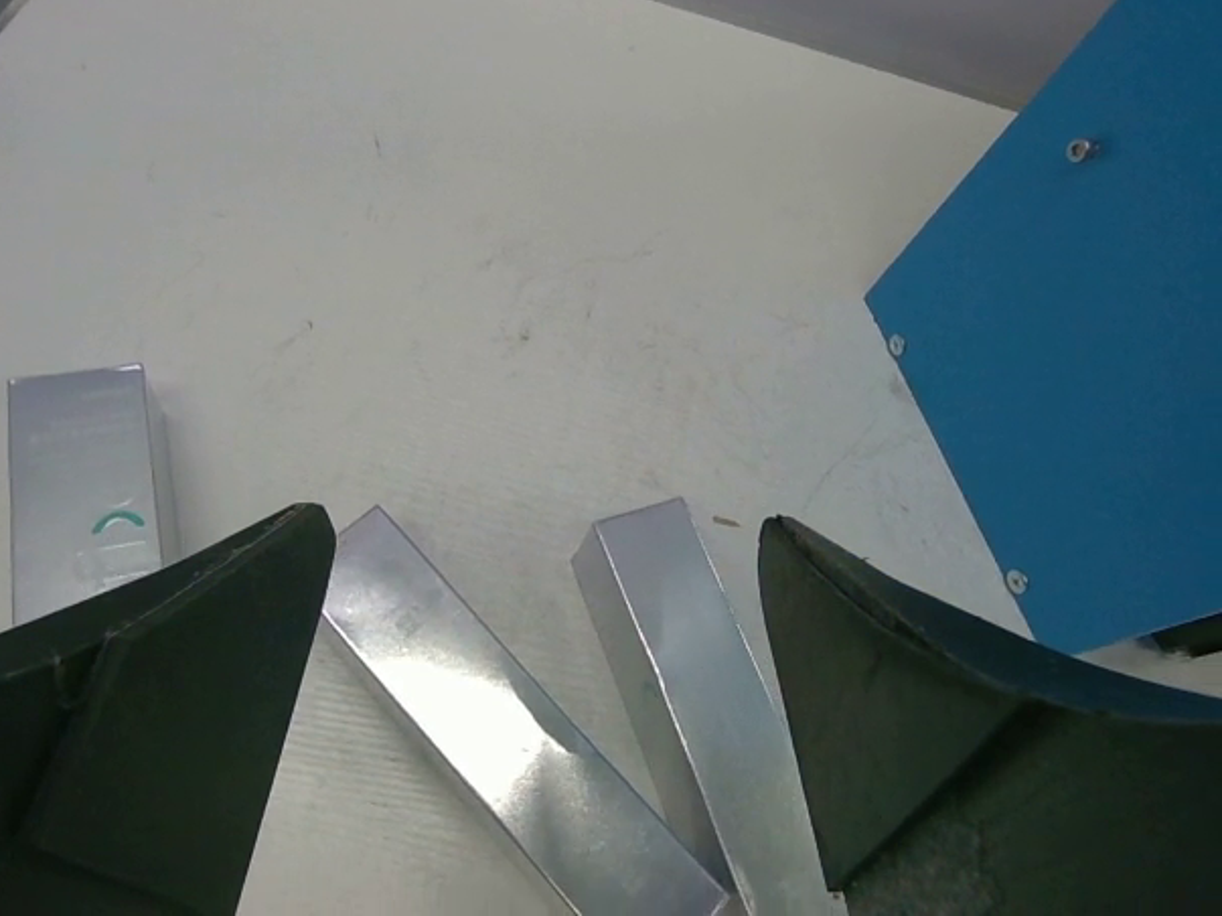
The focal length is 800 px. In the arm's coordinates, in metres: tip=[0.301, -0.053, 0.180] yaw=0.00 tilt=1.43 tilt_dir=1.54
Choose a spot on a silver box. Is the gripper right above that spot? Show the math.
Silver box: pixel (566, 809)
Where the gripper would land: (478, 688)
Offset right in the image ≈ 0.029 m
Offset up in the image ≈ -0.034 m
Image right, in the arm's axes = (cos(yaw), sin(yaw)) = (cos(0.00), sin(0.00)) = (1.000, 0.000)
Image up, in the arm's axes = (-sin(yaw), cos(yaw)) = (0.000, 1.000)
Move = offset right × image right + offset up × image up = 0.029 × (1.000, 0.000) + (-0.034) × (0.000, 1.000) = (0.029, -0.034) m
New position = tip + move = (0.301, -0.053) + (0.029, -0.034) = (0.330, -0.087) m
Length of the move = √(0.029² + (-0.034)²) = 0.045 m
Lined up (within 0.02 m)? 0.045 ≥ 0.02, so no
